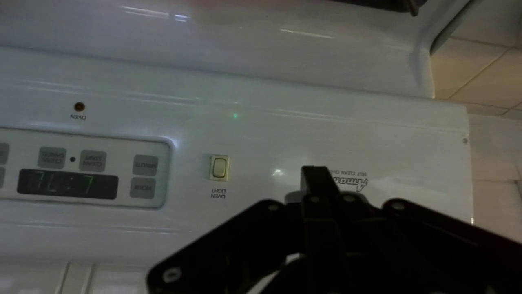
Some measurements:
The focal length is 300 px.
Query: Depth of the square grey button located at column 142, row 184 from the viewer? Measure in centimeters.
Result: About 23.9 cm from the camera.
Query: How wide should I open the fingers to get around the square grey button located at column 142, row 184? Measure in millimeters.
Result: Just about 19 mm.
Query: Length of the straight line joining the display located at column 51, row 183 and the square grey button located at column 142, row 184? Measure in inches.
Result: It comes to 2.6 in.
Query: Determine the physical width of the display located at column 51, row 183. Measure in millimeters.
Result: Best guess: 19 mm.
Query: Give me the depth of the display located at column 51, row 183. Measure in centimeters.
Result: Its depth is about 23.0 cm.
